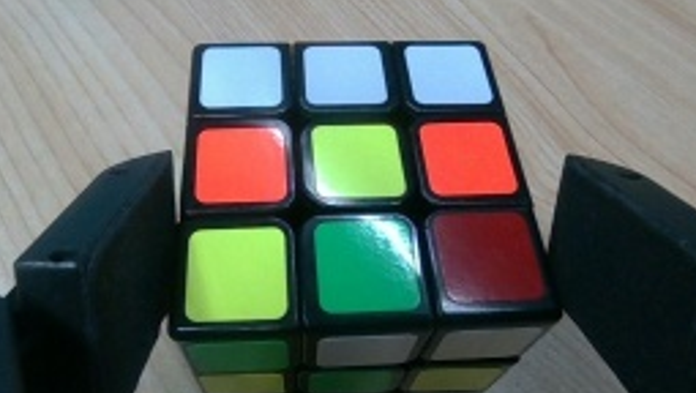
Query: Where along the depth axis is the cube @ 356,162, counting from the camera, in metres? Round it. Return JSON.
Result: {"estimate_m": 0.09}
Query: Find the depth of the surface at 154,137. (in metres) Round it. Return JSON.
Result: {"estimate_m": 0.16}
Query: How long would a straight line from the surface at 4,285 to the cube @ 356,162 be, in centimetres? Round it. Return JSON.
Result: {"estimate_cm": 10}
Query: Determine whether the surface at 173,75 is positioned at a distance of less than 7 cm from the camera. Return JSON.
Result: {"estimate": false}
